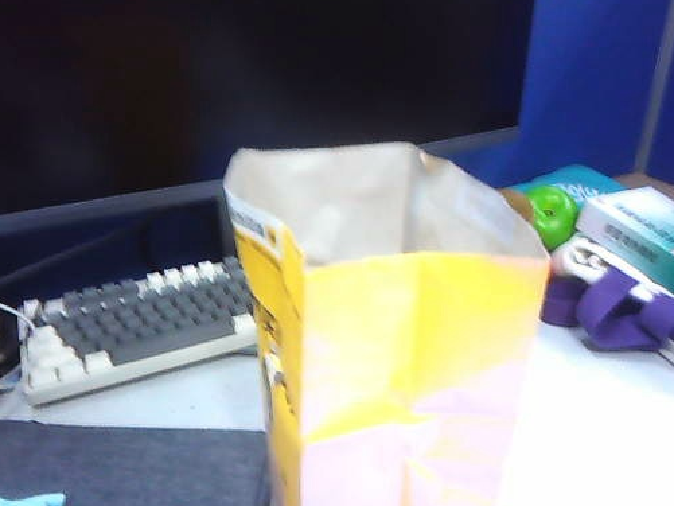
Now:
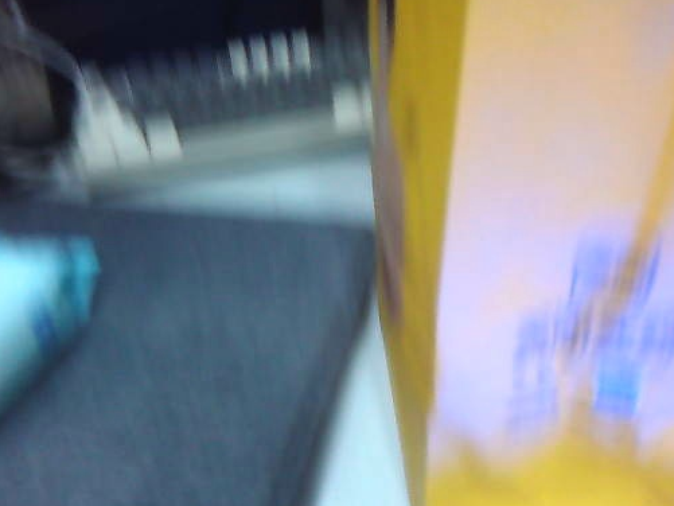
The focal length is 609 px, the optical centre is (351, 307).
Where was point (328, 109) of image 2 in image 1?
[230, 324]
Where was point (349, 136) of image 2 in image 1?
[247, 345]
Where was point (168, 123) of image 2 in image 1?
[101, 342]
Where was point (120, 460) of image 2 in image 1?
out of view
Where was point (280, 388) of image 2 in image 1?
out of view
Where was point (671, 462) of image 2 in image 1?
out of view
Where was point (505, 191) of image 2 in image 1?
out of view
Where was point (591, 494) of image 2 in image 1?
out of view
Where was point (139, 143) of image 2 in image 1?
[77, 363]
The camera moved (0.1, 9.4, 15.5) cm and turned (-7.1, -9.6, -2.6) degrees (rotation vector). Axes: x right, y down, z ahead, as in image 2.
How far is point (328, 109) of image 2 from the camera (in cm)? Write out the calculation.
Match in image 1: (230, 324)
Lens distortion: small
With the camera's turn undone = (230, 324) rotated by (7.1, 9.6, 2.6) degrees = (334, 245)
Disparity in y = 245 - 109 = 136 px
Pixels from centre = 245 - 307 = -62 px
Depth = (focal length * move down - pixels from centre * move ahead) / disparity = (609 * 9.4 - (-62) * 15.5) / 136 = (5724.6 - (-961)) / 136 = 6685.6 / 136 = 49.2 cm
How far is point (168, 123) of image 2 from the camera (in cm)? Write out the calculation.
Match in image 1: (101, 342)
Lens distortion: small
With the camera's turn undone = (101, 342) rotated by (7.1, 9.6, 2.6) degrees = (214, 258)
Disparity in y = 258 - 123 = 135 px
Pixels from centre = 258 - 307 = -49 px
Depth = (focal length * move down - pixels from centre * move ahead) / disparity = (609 * 9.4 - (-49) * 15.5) / 135 = (5724.6 - (-759.5)) / 135 = 6484.1 / 135 = 48.0 cm
